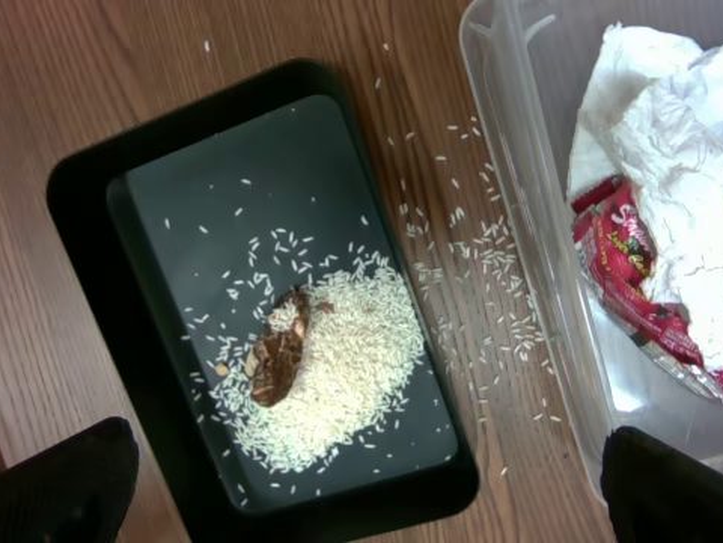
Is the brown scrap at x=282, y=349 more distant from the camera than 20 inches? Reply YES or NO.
NO.

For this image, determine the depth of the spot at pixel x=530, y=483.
12.5 inches.

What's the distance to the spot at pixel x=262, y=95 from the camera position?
11.2 inches.

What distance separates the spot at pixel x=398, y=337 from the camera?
12.2 inches.

